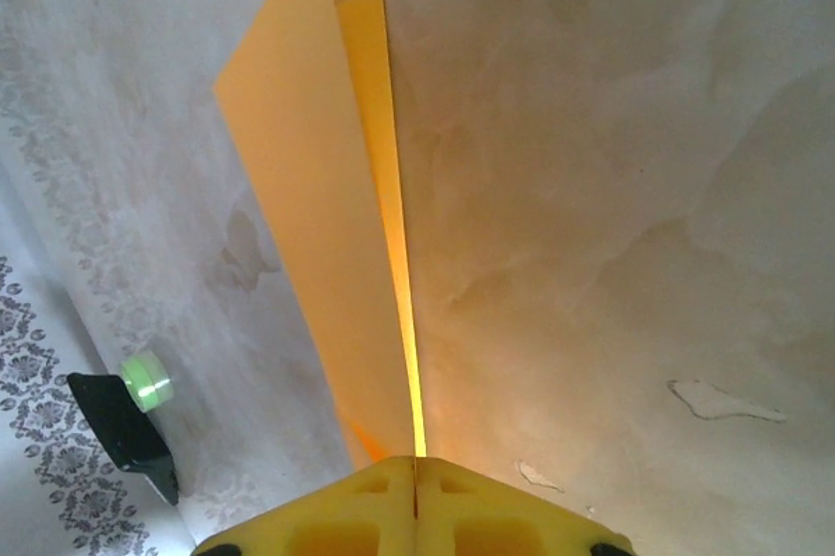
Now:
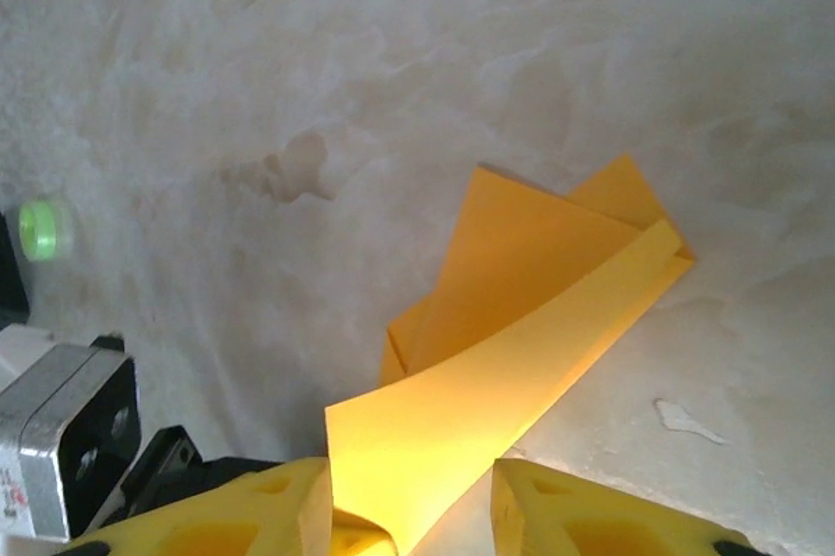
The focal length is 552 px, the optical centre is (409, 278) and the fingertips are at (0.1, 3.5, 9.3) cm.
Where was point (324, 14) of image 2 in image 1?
[187, 90]
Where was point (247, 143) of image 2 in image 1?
[205, 245]
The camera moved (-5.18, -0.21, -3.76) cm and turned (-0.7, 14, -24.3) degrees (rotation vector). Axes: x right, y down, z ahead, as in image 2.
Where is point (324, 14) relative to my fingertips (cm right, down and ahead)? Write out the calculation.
Same point in image 1: (187, 90)
Lens distortion: small
Corrected for the turn = (187, 90) rotated by (0.7, -14, 24.3) degrees = (131, -55)
Shift in x = 131 − 324 = -193 px
Pixels from centre = 131 − 409 = -278 px
Depth = (focal length × move right − pixels from centre × move ahead) / shift = (552 × (-5.18) − (-278) × (-3.76)) / (-193) = (-2859.36 − 1045.28) / (-193) = -3904.64 / (-193) = 20.2 cm
Right of the camera = (x − centre x) × depth / focal length = (324 − 409) × 20.2 / 552 = -3.1 cm
Down from the camera = (y − centre y) × depth / focal length = (14 − 278) × 20.2 / 552 = -9.7 cm
Offset = (right, down, depth) − fingertips = (-3.1, -9.7, 20.2) − (0.1, 3.5, 9.3) = (-3.2, -13.2, 10.9) cm
Between the fingers? no
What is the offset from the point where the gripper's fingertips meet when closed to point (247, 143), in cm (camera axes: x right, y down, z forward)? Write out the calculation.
Same point in image 1: (205, 245)
Lens distortion: small
Corrected for the turn = (205, 245) rotated by (0.7, -14, 24.3) degrees = (76, 111)
Shift in x = 76 − 247 = -171 px
Pixels from centre = 76 − 409 = -333 px
Depth = (focal length × move right − pixels from centre × move ahead) / shift = (552 × (-5.18) − (-333) × (-3.76)) / (-171) = (-2859.36 − 1252.08) / (-171) = -4111.44 / (-171) = 24.0 cm
Right of the camera = (x − centre x) × depth / focal length = (247 − 409) × 24.0 / 552 = -7.0 cm
Down from the camera = (y − centre y) × depth / focal length = (143 − 278) × 24.0 / 552 = -5.9 cm
Offset = (right, down, depth) − fingertips = (-7.0, -5.9, 24.0) − (0.1, 3.5, 9.3) = (-7.1, -9.4, 14.7) cm
Between the fingers? no
